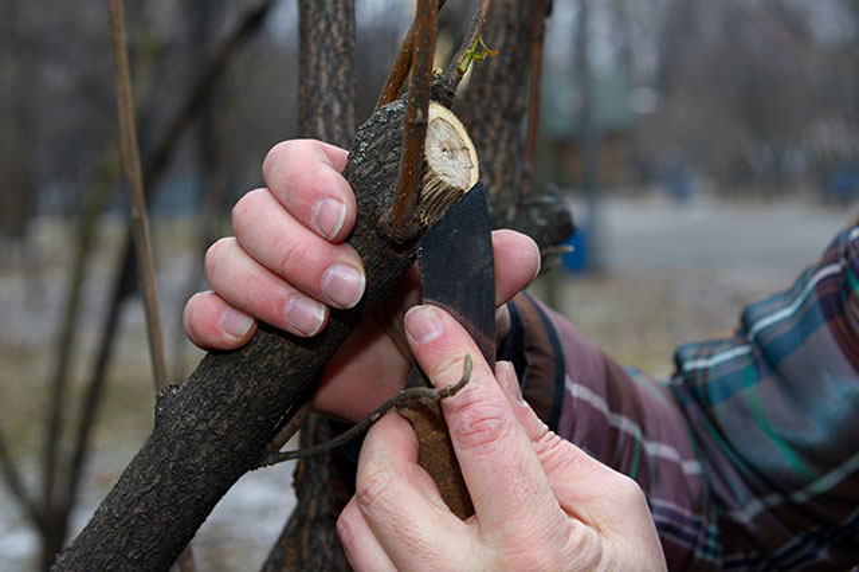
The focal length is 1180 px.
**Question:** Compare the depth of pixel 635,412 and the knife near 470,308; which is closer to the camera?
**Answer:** the knife near 470,308

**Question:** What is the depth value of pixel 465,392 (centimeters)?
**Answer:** 44.1 cm

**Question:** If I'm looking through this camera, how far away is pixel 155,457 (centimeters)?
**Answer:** 47.1 cm

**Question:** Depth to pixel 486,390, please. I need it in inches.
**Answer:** 17.4 in

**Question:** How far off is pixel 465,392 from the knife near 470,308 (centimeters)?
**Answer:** 4.4 cm

